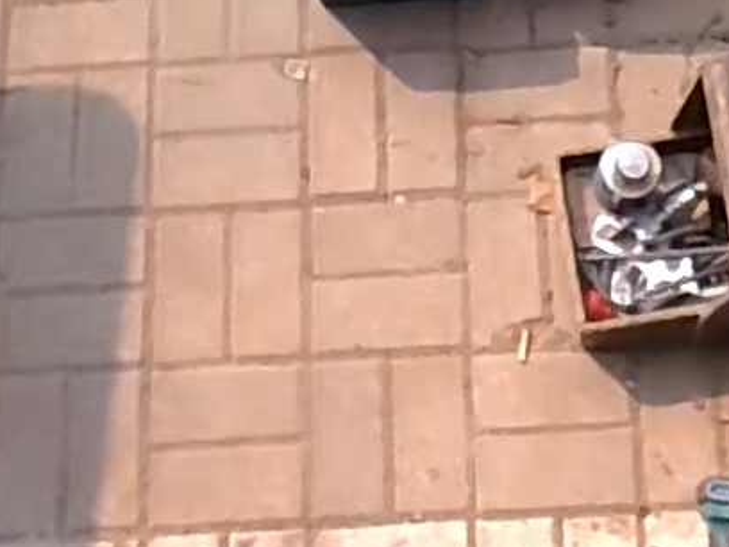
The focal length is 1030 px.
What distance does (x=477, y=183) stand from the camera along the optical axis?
1.281m

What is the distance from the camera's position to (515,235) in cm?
124.8

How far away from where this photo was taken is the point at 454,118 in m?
1.303

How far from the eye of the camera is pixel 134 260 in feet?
4.394

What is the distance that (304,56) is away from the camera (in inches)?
53.31

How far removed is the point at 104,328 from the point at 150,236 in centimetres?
12.5

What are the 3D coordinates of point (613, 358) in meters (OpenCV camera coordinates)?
(0.291, 0.100, 1.171)

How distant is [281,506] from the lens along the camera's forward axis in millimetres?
1242

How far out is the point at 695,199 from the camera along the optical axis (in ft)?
3.707

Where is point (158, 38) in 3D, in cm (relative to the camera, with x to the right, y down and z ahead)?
(-25.8, -30.2, 140.7)

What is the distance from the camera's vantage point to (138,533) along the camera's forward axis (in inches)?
49.82

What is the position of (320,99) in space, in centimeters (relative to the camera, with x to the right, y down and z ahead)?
(-5.0, -21.9, 133.5)

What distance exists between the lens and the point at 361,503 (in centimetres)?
121.9

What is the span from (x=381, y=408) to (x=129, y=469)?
310mm

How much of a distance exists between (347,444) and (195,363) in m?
0.214

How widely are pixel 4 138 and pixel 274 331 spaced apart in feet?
1.410
